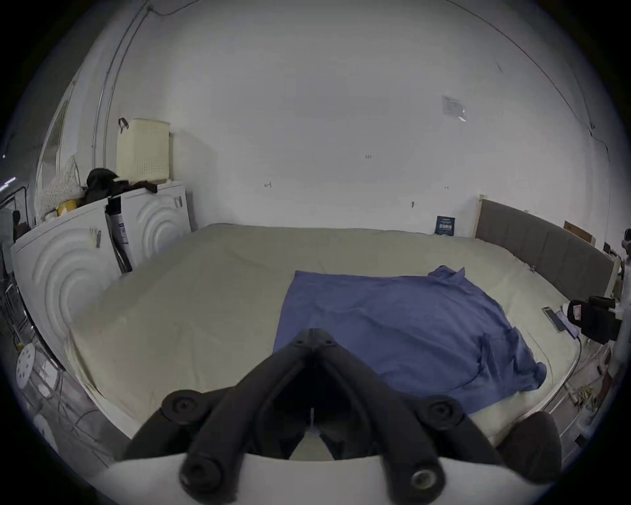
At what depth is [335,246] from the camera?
0.825 m

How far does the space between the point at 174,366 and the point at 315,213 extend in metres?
1.089

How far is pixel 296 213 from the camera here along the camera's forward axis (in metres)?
1.195

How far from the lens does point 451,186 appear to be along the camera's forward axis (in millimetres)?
1048

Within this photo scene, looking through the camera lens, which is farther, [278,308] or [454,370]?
[278,308]

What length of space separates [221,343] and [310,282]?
0.296 m

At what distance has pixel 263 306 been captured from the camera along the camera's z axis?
436 mm

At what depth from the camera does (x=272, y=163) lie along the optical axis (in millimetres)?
1078

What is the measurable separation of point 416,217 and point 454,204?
0.341 m

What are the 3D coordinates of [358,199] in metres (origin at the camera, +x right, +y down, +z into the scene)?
(0.268, -0.344, 1.137)

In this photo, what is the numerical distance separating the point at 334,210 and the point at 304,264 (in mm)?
631

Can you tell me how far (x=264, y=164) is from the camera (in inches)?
42.59

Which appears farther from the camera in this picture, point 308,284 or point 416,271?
point 416,271

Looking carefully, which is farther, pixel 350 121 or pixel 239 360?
pixel 350 121

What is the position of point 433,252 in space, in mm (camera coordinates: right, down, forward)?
(568, -6, 789)

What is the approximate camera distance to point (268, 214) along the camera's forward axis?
47.56 inches

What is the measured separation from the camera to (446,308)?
420mm

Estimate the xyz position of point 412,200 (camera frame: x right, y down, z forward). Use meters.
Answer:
(0.653, -0.354, 1.116)

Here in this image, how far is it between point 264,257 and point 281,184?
2.068 ft

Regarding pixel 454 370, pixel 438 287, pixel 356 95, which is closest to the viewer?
pixel 454 370

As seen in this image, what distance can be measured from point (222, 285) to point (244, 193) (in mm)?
850

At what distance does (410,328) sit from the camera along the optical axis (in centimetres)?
36.7

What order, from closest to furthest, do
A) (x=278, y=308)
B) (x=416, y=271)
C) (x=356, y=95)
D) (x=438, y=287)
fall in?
1. (x=278, y=308)
2. (x=438, y=287)
3. (x=416, y=271)
4. (x=356, y=95)
